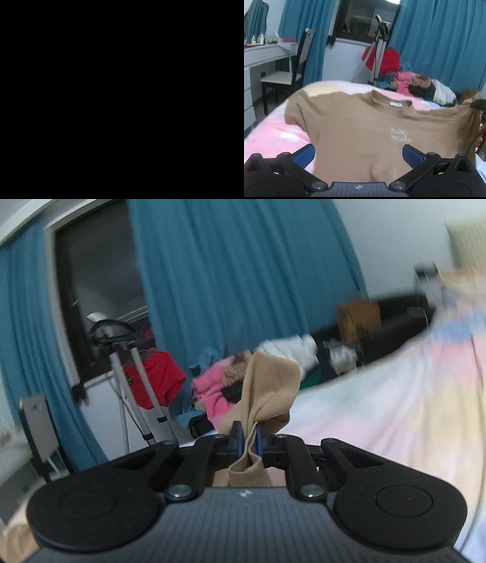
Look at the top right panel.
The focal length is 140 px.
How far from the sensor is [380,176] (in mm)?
233

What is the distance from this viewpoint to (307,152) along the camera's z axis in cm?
10.8

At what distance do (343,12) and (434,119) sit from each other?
5.764 feet

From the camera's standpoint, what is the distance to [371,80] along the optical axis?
119.2cm

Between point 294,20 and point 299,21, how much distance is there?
7.6cm

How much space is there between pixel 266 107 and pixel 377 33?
1346mm

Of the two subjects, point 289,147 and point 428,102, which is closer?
point 289,147

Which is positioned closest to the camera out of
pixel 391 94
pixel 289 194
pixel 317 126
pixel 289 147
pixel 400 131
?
pixel 289 194

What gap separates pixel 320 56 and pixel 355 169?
156.9 cm

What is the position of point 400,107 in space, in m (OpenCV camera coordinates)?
(0.144, 0.034, 0.537)

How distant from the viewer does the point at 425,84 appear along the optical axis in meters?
1.256

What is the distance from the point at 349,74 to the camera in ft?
5.635

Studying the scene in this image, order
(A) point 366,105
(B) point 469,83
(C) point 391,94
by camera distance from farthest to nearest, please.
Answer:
1. (B) point 469,83
2. (C) point 391,94
3. (A) point 366,105

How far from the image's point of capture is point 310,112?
349 millimetres

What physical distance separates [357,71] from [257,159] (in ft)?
5.476

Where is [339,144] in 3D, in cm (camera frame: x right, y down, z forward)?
(-5.6, 10.1, 28.5)

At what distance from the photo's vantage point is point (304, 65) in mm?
1418

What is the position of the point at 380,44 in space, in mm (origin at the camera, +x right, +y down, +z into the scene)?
(134, -454, 1077)

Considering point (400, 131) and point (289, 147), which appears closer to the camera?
point (289, 147)

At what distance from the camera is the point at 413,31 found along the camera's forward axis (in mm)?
1417

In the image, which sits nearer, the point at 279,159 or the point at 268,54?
the point at 279,159

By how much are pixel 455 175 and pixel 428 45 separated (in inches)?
69.32

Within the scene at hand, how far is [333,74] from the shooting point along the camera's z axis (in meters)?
1.726
